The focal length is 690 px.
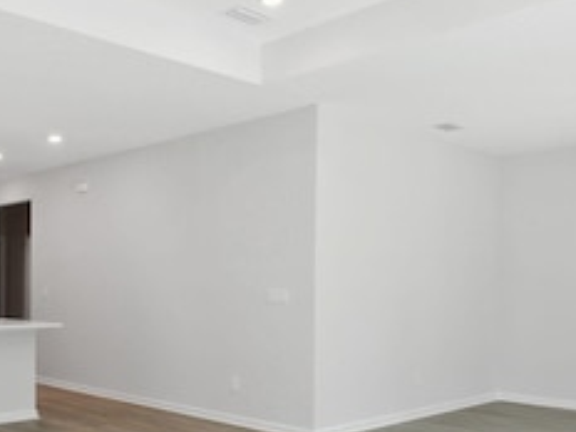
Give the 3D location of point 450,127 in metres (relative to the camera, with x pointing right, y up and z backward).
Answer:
(1.36, 0.75, -6.92)

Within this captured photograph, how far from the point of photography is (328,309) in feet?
19.3

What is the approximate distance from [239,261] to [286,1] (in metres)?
2.49

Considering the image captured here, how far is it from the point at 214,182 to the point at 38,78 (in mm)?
2177

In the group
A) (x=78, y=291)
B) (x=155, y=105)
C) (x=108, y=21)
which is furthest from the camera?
(x=78, y=291)

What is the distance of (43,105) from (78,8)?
5.64 feet

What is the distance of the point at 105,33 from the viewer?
4.14m

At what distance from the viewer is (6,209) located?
9.92m

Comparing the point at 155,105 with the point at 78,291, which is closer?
the point at 155,105

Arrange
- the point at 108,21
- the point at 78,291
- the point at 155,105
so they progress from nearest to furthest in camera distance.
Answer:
the point at 108,21, the point at 155,105, the point at 78,291

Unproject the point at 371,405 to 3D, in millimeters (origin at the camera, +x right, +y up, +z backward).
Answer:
(684, -1715, -6359)

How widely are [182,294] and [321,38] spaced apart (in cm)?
287

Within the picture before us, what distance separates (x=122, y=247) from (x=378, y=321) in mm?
2754

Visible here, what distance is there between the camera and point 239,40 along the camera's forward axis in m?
5.05

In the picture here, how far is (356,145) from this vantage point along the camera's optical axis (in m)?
6.37

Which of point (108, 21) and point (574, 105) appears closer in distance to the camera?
point (108, 21)

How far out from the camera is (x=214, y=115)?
6.07 meters

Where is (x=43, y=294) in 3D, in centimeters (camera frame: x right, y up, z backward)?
(-307, -97, -820)

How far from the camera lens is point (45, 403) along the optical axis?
22.0 feet

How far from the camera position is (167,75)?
4.87 meters

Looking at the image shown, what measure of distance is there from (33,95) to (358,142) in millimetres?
2803

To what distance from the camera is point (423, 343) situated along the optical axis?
23.4 ft
